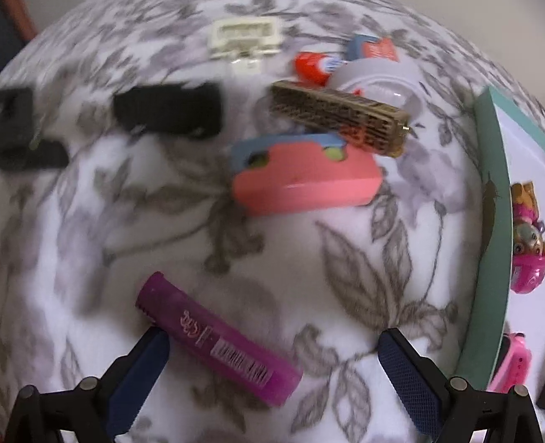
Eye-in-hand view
Looking at the surface at (129,157) and the surface at (142,412), what sits nearer the lens is the surface at (142,412).
The distance between the lens and the surface at (212,38) is 16.5 centimetres.
From the lens, the surface at (333,235) is about 10.8 centimetres away.
The z-distance from the camera to the surface at (160,216) is 10.9 centimetres.
As far as I can tell, the surface at (217,101) is 11.0 centimetres from the camera.
The distance from the camera to the surface at (168,202) is 11.2 centimetres.
